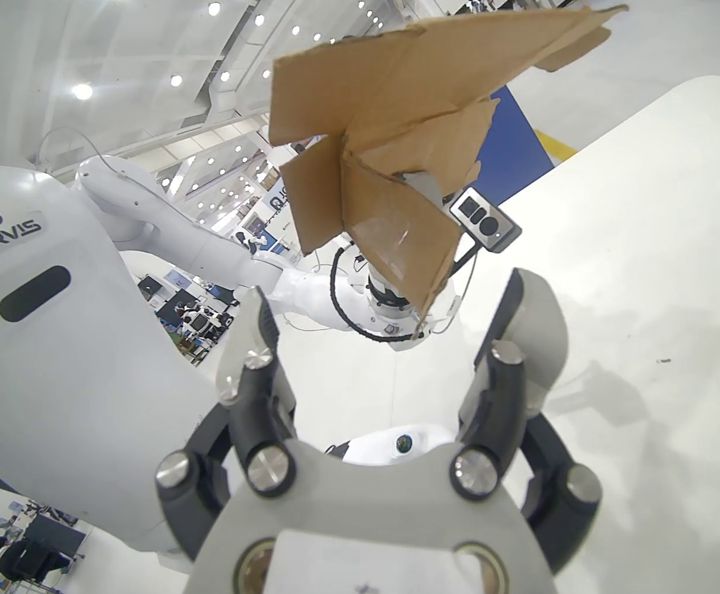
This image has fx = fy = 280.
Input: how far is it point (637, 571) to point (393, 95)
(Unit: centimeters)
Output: 36.2 centimeters
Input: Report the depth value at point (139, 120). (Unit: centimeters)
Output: 442.2 centimeters
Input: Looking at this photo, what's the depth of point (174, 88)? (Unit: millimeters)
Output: 4436 millimeters
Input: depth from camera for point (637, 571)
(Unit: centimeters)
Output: 18.9 centimeters
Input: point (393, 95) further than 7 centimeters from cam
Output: yes
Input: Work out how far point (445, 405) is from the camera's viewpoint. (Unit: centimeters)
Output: 130.0 centimeters
